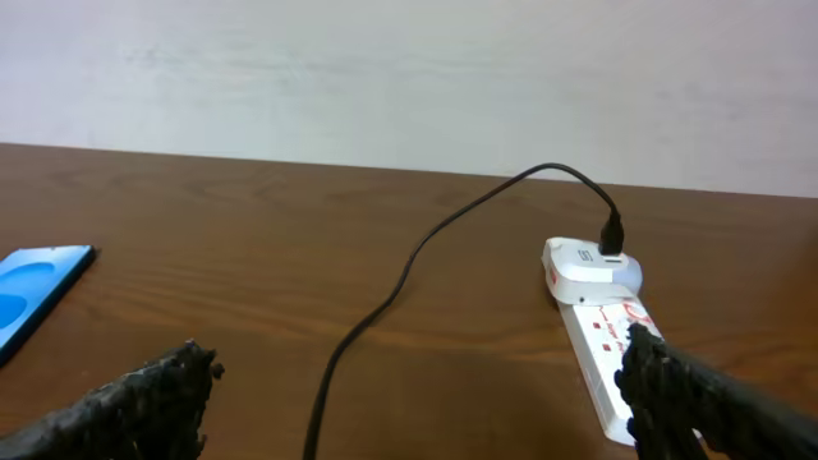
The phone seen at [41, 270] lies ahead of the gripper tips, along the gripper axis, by 24.8 centimetres.
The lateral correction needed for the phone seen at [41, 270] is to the left.
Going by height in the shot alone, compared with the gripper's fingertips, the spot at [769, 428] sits lower.
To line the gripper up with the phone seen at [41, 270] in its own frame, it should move 33.1 centimetres left and 11.8 centimetres down.
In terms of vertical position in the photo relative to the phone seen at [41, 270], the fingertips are further down.
